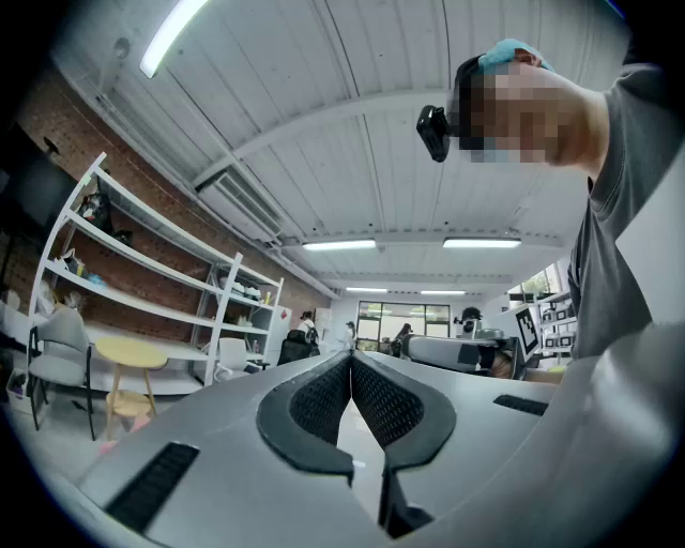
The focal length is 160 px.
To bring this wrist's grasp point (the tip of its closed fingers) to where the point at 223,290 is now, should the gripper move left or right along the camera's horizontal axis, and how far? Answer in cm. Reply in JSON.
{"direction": "left", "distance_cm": 157.5}

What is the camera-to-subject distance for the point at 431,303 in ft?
17.845

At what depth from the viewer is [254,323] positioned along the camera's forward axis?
2695mm

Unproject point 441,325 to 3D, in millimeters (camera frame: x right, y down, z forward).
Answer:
(3363, 1874, 5082)

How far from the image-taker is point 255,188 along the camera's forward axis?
2038mm

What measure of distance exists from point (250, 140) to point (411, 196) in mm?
1932

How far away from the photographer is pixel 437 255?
10.179ft

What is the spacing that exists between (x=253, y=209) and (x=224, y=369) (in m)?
2.205

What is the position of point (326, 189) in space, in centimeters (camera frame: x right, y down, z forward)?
(-24.8, -108.9, 198.2)

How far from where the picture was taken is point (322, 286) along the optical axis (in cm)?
490.6

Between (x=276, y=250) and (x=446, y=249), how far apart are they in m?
3.394

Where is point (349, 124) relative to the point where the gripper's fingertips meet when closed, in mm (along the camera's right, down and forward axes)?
(24, -1415, 1071)

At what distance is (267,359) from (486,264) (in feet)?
16.371

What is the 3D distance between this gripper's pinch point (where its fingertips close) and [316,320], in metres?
5.240

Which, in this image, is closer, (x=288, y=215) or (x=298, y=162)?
(x=298, y=162)

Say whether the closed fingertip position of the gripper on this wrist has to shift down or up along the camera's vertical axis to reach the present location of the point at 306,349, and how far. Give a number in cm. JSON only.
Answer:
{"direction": "down", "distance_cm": 104.9}

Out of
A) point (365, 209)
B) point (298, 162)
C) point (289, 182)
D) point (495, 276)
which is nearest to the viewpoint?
point (298, 162)

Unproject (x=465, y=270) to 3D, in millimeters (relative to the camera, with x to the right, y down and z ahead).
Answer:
(2943, -63, 3487)

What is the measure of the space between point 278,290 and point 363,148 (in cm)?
250.5

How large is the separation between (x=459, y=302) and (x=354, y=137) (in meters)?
6.066

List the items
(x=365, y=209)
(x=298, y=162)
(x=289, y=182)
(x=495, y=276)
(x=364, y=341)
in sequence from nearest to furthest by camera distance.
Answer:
(x=298, y=162) → (x=289, y=182) → (x=365, y=209) → (x=495, y=276) → (x=364, y=341)

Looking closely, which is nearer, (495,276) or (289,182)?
(289,182)

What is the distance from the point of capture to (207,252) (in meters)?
1.676

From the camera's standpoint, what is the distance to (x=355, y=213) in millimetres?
2351

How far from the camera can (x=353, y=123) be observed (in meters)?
1.168

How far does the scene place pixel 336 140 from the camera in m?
1.348

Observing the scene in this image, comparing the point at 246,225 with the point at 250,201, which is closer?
the point at 250,201
